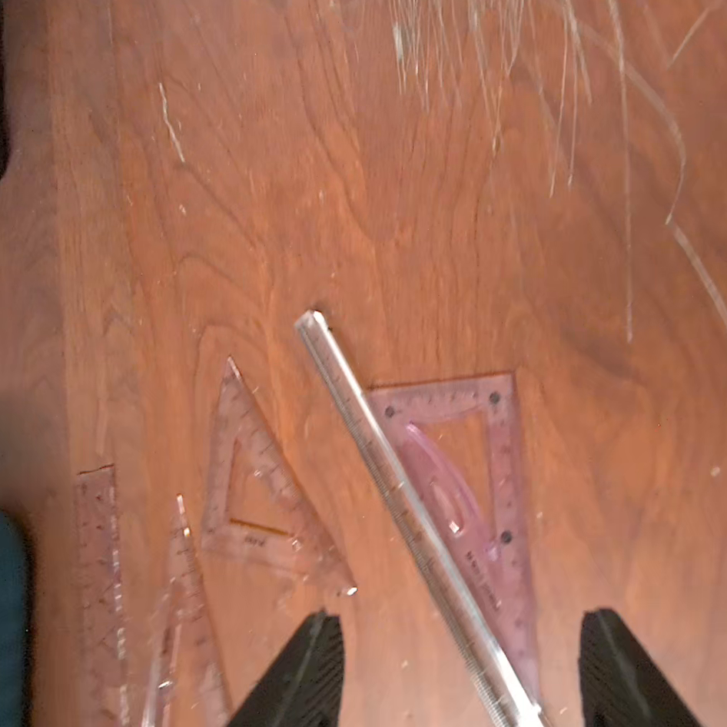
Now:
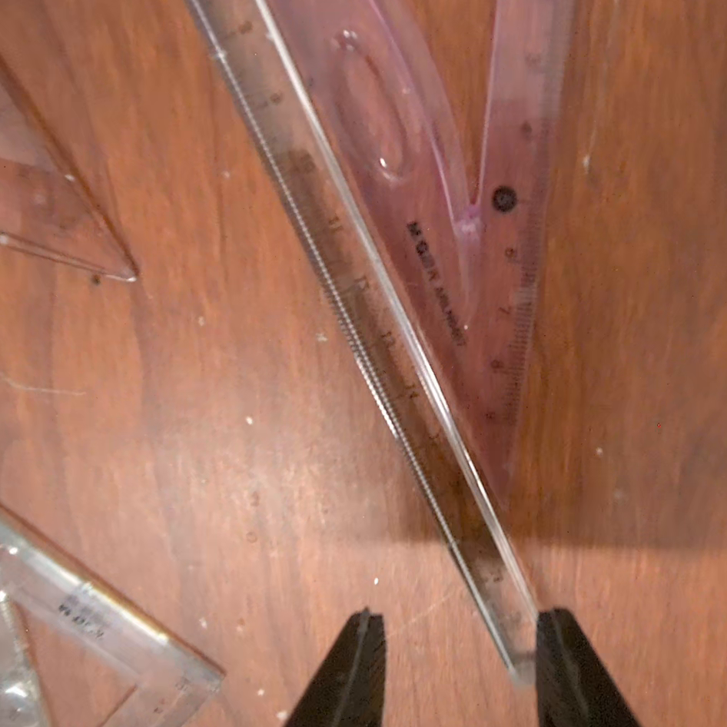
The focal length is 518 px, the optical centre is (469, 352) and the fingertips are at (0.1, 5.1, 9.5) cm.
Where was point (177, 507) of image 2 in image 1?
[372, 722]
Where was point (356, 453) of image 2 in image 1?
[455, 684]
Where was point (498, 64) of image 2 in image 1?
[493, 480]
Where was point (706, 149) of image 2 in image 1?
[594, 503]
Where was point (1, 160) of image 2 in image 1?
[307, 544]
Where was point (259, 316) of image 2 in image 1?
[406, 606]
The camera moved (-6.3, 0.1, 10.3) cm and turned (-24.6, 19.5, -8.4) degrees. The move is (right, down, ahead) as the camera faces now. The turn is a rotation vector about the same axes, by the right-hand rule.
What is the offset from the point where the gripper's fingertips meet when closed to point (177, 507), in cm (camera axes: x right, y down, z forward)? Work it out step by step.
In image 1: (372, 722)
Lens distortion: small, but non-square pixels can throw off triangulation
Depth by eye ≈ 11.0 cm
Right of the camera ≈ -6.2 cm
Down from the camera ≈ 3.1 cm
From the fingertips = (right, down, depth) − fingertips = (-6.2, 3.1, 11.0) − (0.1, 5.1, 9.5) = (-6.3, -2.0, 1.5) cm
Between the fingers? no
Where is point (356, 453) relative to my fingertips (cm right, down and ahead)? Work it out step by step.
In image 1: (455, 684)
Lens distortion: small
With the camera's turn undone = (455, 684) rotated by (24.6, -19.5, 8.4) degrees = (254, 420)
Parallax in x = 254 − 356 = -102 px
Pixels from centre = 254 − 469 = -215 px
Depth = (focal length × move right − pixels from centre × move ahead) ÷ parallax = (518 × (-6.3) − (-215) × 10.3) ÷ (-102) = (-3263.4 − (-2214.5)) ÷ (-102) = -1048.9 ÷ (-102) = 10.3 cm
Right of the camera = (x − centre x) × depth ÷ focal length = (356 − 469) × 10.3 ÷ 518 = -2.2 cm
Down from the camera = (y − centre y) × depth ÷ focal length = (453 − 352) × 10.3 ÷ 518 = 2.0 cm
From the fingertips = (right, down, depth) − fingertips = (-2.2, 2.0, 10.3) − (0.1, 5.1, 9.5) = (-2.3, -3.1, 0.8) cm
Between the fingers? no
